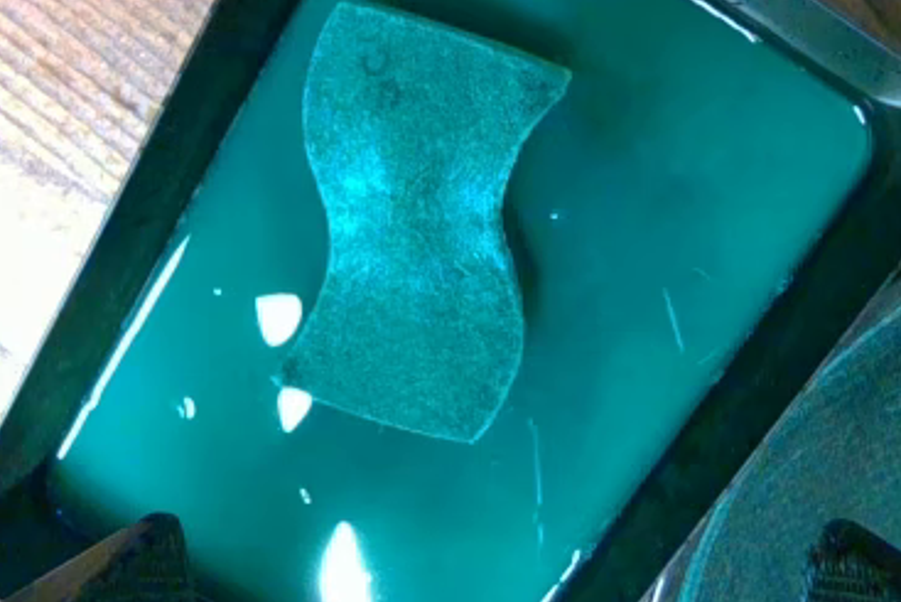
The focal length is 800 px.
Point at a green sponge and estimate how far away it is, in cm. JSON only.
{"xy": [425, 101], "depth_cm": 21.4}
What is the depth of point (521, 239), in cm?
25.0
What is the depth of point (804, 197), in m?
0.245
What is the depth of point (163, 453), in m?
0.271
